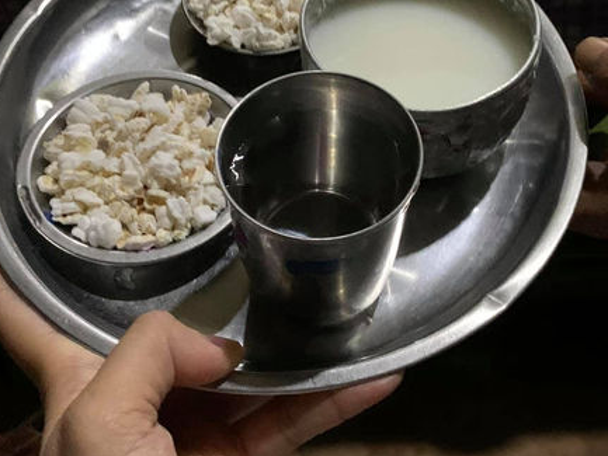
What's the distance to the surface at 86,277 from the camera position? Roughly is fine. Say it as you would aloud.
forty-five centimetres

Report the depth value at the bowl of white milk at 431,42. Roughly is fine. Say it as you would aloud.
forty-nine centimetres

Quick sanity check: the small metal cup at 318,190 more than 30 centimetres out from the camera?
yes

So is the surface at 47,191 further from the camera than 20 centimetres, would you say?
yes

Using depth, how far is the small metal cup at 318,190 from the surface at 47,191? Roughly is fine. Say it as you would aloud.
ten centimetres

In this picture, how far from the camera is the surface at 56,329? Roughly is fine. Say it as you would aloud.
forty-three centimetres

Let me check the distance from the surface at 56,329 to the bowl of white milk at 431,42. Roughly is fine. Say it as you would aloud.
eighteen centimetres

